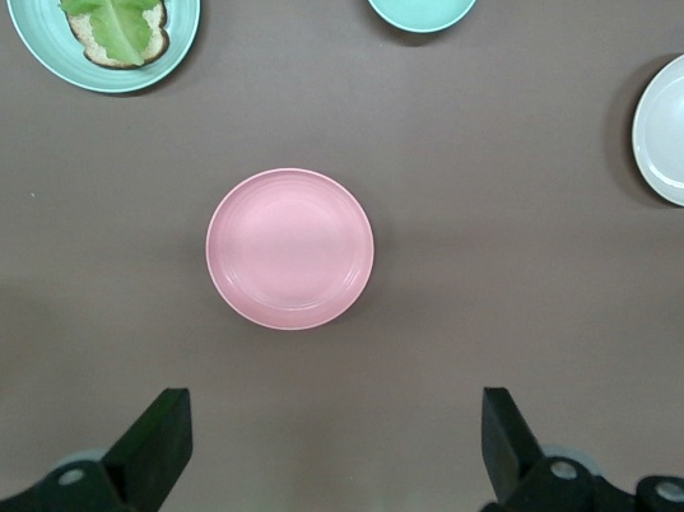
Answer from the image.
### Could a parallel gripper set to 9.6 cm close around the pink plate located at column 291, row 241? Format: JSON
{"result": false}

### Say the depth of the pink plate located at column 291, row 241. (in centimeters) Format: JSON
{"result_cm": 60.7}

